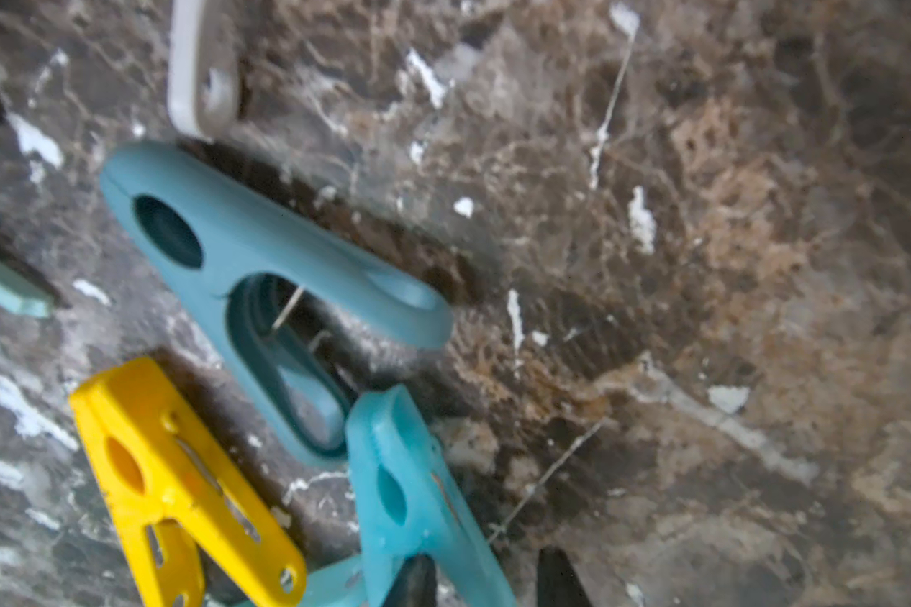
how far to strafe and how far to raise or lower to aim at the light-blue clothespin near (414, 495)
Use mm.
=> left by 13 millimeters, up by 21 millimeters
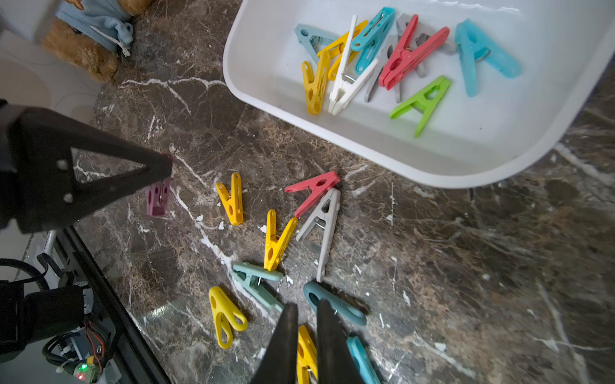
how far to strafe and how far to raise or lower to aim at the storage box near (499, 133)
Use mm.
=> right by 139 millimeters, up by 53 millimeters
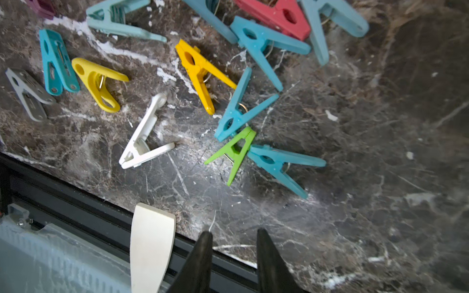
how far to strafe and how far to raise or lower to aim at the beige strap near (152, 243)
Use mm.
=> left by 88 millimeters, down by 78 millimeters
